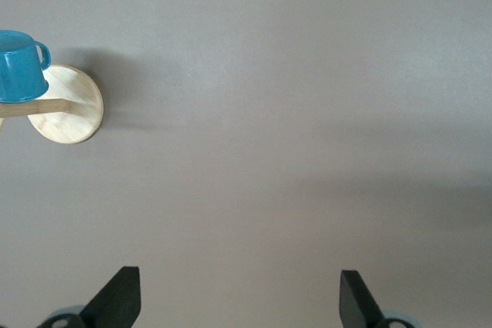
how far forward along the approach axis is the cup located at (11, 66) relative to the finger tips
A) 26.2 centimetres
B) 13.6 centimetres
A
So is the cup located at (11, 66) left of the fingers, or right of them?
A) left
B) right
A
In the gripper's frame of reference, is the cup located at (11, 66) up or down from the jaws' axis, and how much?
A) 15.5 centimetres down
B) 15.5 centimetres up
B
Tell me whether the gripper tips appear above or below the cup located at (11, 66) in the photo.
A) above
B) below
B
